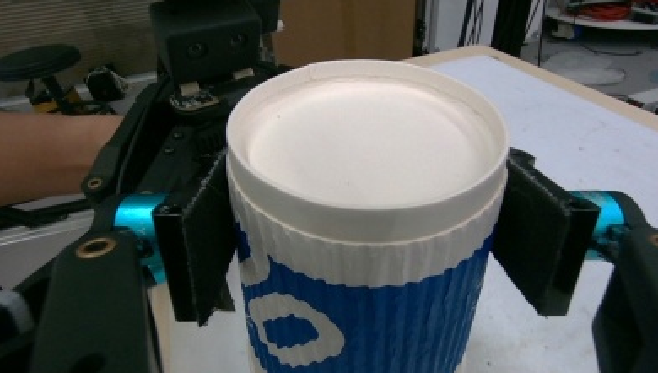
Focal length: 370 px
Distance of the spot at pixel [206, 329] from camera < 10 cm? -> No.
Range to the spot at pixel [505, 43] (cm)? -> 129.3 cm.
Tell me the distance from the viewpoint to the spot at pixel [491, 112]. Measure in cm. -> 8.1 cm.
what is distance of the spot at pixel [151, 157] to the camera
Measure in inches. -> 6.1 in.
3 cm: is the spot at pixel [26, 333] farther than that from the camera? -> Yes.
